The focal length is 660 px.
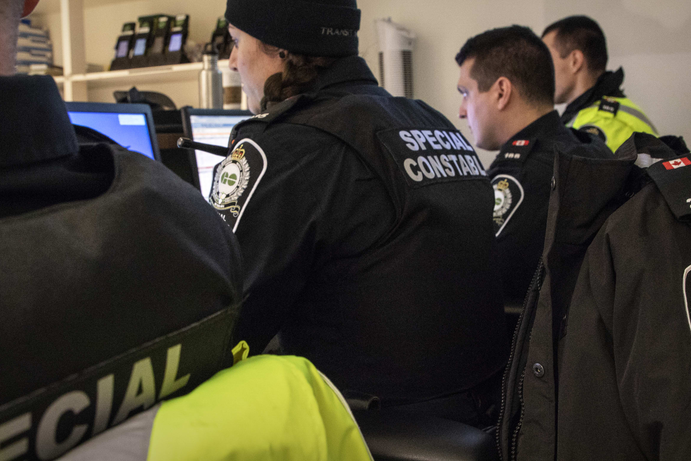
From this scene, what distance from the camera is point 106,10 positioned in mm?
3604

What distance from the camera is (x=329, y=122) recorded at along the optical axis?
1.12 meters

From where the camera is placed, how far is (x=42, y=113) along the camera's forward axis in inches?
17.1

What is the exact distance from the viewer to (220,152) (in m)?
1.38

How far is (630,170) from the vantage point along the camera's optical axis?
885mm

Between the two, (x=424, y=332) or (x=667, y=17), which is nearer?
(x=424, y=332)

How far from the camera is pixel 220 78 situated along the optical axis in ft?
8.38

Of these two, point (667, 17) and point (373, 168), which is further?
point (667, 17)

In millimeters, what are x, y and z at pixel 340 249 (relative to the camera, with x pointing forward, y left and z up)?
(1108, 8, -30)

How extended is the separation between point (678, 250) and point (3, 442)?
2.40ft

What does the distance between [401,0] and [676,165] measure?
2.44 metres

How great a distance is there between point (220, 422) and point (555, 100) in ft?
8.28

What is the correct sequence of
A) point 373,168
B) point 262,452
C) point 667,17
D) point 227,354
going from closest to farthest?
point 262,452, point 227,354, point 373,168, point 667,17

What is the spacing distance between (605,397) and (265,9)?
39.4 inches

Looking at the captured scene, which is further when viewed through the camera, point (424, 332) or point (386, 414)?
point (424, 332)

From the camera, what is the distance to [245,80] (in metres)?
1.49

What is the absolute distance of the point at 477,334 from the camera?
3.93ft

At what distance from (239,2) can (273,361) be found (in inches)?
45.5

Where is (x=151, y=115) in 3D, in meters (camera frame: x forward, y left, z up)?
(1.71, 0.51, 0.30)

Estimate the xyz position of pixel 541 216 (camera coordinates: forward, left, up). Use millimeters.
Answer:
(1776, -526, 40)

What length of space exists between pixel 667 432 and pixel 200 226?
603 millimetres

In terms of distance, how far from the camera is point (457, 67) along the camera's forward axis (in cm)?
299

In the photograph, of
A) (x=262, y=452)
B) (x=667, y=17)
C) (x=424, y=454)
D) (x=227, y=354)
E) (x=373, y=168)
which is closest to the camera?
(x=262, y=452)
